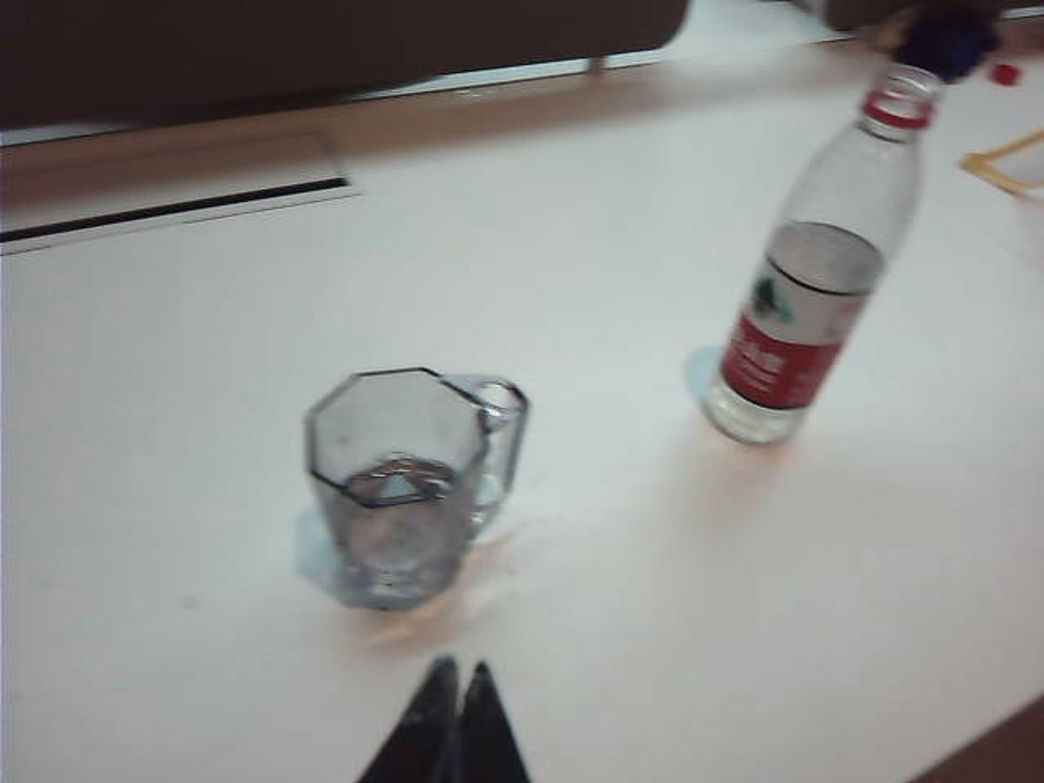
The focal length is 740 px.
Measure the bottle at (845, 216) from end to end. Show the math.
Actual size ≈ 22.8 cm
Edges: (725, 433), (925, 73)
Apparent size = sqrt((925 - 725)^2 + (433 - 73)^2) = 412 px
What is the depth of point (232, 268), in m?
0.544
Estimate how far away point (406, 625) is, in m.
0.371
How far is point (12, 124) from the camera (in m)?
0.613
